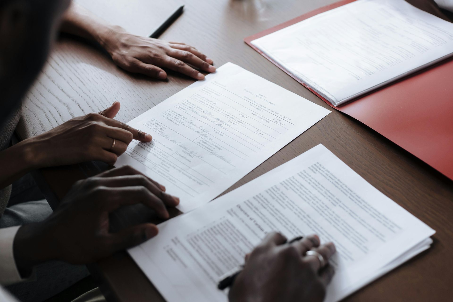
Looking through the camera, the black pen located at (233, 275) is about 20.1 inches away.
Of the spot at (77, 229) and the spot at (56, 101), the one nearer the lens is the spot at (77, 229).
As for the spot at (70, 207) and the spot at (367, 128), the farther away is the spot at (367, 128).
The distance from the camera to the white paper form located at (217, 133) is 27.0 inches.
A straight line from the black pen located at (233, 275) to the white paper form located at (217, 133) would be 9.3 inches long.
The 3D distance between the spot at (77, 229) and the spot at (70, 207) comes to 1.1 inches.
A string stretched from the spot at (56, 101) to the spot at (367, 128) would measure 18.4 inches.
